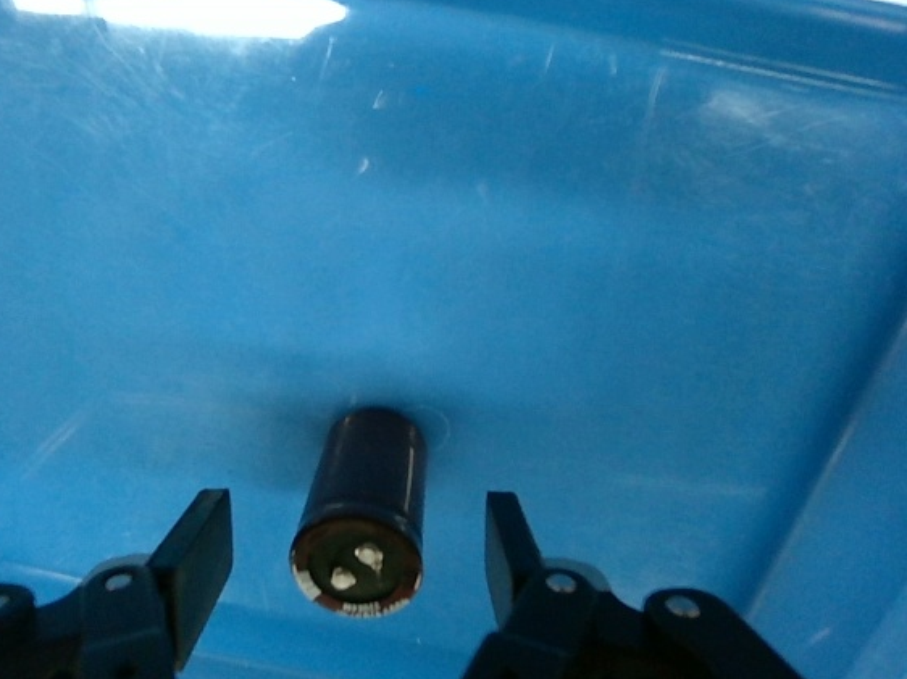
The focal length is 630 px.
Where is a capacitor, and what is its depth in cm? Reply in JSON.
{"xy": [362, 508], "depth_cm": 14.0}
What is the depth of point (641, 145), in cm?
14.5
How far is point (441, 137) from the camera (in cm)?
14.7
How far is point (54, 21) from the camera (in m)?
0.143
